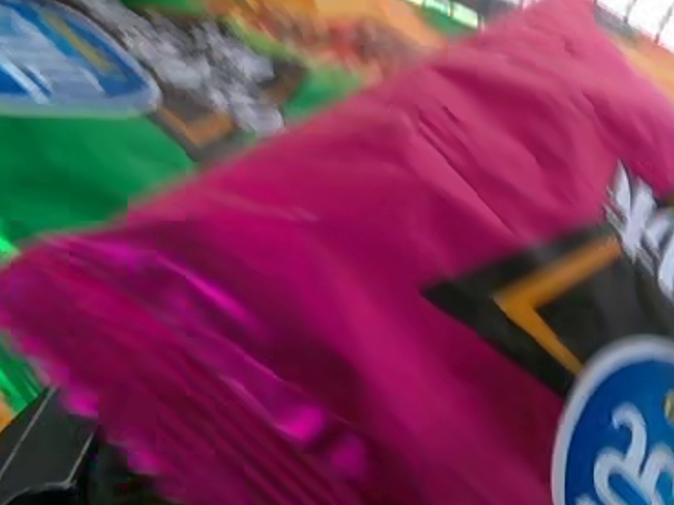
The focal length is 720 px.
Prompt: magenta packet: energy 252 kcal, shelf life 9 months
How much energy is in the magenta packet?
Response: The magenta packet has 252 kcal of energy.

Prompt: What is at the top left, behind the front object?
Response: A green packet with a blue logo

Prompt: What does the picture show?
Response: It shows a blurry close-up of a magenta snack-style packet in front of a green one.

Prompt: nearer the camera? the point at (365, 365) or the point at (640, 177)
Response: the point at (365, 365)

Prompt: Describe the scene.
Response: A shiny magenta packet with a crimped edge fills most of the view, with a dark patch, an orange angled line and part of a blue oval logo on its right side. Behind it is a green packet with a similar blue logo and some orange areas. The image is rather blurry, and there is something black at the lower left.

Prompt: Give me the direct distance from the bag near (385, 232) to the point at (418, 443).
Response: 0.027m

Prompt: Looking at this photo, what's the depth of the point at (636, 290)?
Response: 0.105m

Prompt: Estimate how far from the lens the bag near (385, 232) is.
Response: 0.091m

